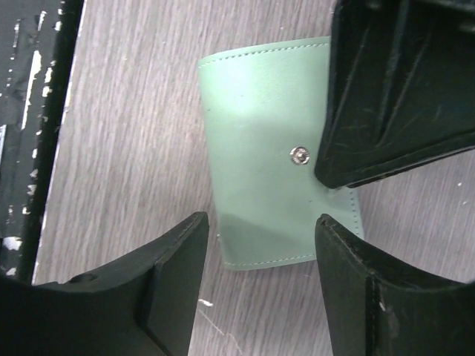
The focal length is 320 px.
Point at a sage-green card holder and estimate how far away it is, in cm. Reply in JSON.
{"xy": [263, 81], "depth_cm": 14.1}
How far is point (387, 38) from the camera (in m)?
0.10
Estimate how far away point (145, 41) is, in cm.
16.8
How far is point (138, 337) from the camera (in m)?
0.07
